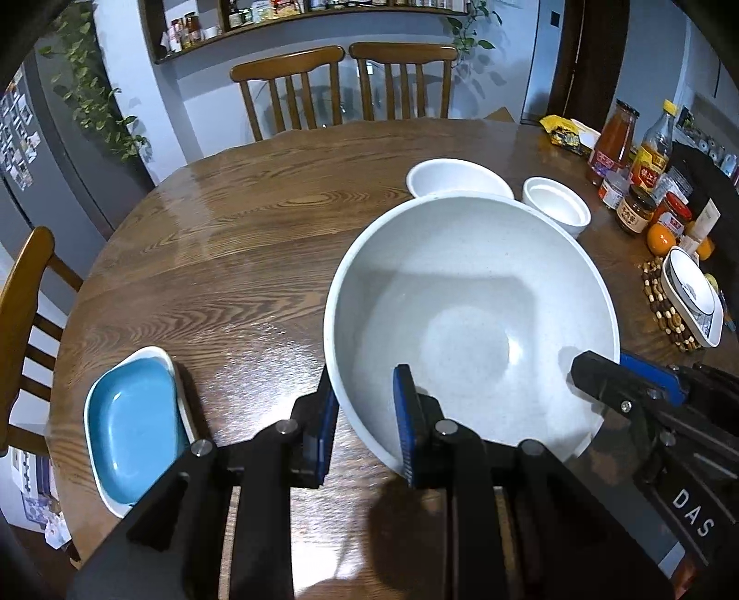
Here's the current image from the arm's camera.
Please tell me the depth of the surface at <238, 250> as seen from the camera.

About 30.1 cm.

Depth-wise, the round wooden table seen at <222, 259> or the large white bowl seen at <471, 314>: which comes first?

The large white bowl.

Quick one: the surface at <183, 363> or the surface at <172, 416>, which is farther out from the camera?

The surface at <183, 363>.

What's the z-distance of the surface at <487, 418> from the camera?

About 13.6 cm.

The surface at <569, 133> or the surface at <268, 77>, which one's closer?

The surface at <569, 133>.

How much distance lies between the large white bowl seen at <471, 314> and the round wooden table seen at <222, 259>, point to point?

About 27.6 cm.

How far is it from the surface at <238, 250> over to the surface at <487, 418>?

About 30.0 cm.

